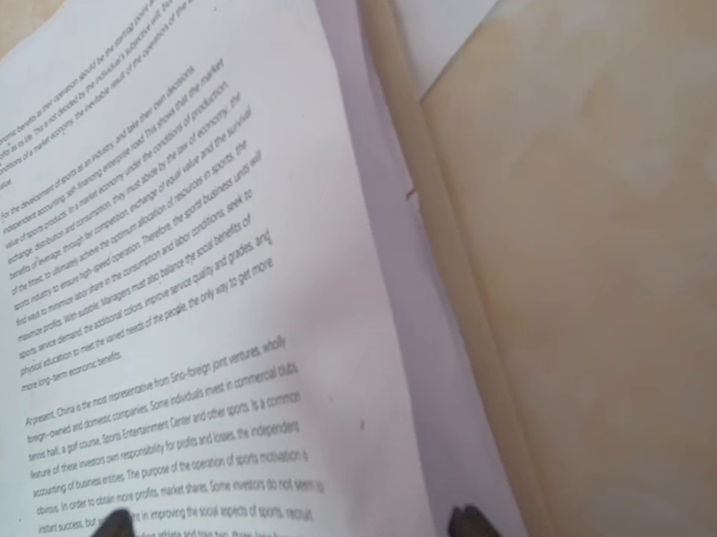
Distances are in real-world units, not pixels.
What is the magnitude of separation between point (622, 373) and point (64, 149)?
0.196 m

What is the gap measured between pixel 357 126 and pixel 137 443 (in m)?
0.122

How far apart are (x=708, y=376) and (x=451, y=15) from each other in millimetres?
89

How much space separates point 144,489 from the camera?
16.4 centimetres

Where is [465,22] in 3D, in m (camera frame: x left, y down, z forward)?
(-0.024, -0.055, 0.123)

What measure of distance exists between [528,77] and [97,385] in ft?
0.544

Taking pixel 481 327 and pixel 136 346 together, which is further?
pixel 136 346

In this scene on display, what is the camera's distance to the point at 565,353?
4.51 inches

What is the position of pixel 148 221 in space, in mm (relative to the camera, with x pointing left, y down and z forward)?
(72, -15, 163)

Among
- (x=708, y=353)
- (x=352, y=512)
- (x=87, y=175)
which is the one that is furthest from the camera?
(x=87, y=175)

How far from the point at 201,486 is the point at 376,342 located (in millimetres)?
74

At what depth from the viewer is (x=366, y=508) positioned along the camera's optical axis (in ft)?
0.421

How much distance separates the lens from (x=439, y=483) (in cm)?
12.0

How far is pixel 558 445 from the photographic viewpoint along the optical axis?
115 millimetres

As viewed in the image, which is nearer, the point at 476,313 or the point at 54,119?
the point at 476,313

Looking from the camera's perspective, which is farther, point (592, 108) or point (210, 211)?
point (210, 211)

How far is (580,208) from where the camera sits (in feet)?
0.372

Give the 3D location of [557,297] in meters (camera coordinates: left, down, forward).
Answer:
(-0.041, 0.005, 0.115)

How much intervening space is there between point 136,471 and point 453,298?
12.1cm

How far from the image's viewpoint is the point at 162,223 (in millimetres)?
160

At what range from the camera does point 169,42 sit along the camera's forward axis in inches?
6.30

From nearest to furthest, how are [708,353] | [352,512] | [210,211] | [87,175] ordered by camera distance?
1. [708,353]
2. [352,512]
3. [210,211]
4. [87,175]

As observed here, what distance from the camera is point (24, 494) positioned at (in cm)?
18.9
